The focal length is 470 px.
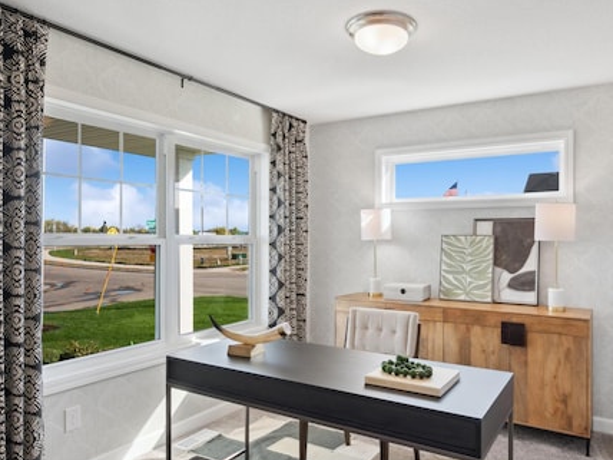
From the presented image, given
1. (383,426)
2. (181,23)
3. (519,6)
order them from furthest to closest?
(181,23) → (519,6) → (383,426)

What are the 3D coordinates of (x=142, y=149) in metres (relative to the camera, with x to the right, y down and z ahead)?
(-1.08, -0.54, 3.32)

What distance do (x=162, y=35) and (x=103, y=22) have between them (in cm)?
29

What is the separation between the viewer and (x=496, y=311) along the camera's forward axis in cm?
315

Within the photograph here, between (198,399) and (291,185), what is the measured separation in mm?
1895

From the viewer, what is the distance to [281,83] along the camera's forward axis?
3.45 metres

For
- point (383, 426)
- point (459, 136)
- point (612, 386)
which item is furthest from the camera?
point (459, 136)

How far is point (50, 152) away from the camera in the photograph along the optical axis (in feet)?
9.42

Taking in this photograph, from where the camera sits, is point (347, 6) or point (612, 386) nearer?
point (347, 6)

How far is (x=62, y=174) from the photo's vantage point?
2.90 meters

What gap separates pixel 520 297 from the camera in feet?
11.2

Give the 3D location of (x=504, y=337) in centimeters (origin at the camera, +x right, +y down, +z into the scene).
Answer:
(135, 73, 307)

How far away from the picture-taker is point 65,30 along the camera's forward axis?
8.80 ft

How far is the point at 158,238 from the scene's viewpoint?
339 cm

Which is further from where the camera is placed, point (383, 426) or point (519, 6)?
point (519, 6)

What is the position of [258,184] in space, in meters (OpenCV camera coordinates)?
(-0.40, -0.40, 4.22)

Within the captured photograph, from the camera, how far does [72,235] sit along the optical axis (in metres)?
2.90

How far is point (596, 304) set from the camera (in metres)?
3.19

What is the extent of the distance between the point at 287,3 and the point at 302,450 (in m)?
2.31

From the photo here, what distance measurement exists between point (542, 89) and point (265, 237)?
2.52 m

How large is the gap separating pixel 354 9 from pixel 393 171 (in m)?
2.08

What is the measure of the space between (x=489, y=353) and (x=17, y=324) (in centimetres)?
276
